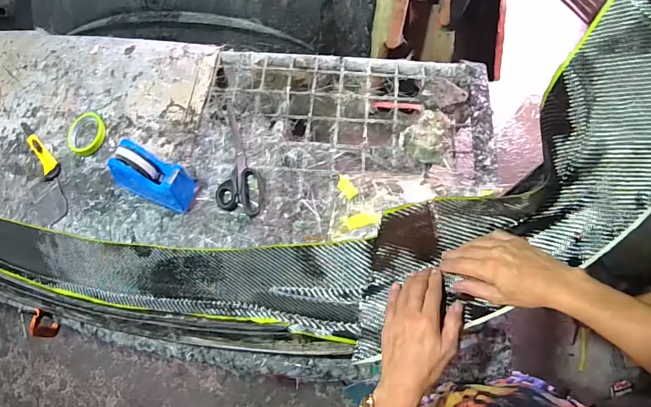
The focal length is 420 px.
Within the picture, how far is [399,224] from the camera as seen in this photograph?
533mm

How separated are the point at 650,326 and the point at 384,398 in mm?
294

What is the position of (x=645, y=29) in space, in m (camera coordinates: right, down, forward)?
(0.387, -0.205, 0.372)

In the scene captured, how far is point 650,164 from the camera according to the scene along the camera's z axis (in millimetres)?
400

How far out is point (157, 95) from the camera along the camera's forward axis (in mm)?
812

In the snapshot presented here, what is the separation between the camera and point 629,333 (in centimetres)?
33.4

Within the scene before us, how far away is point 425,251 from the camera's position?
0.532 meters

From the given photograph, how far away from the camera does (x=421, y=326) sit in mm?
450

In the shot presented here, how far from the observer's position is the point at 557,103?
0.462 m

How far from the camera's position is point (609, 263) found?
1466 mm

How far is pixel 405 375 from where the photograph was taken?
43.6 centimetres

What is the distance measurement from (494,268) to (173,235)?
21.35 inches

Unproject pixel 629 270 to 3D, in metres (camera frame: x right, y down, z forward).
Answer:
(1.196, 0.324, 1.368)

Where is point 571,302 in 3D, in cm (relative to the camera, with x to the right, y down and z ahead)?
(25.8, 11.7, 39.3)

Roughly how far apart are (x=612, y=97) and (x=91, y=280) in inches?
32.68
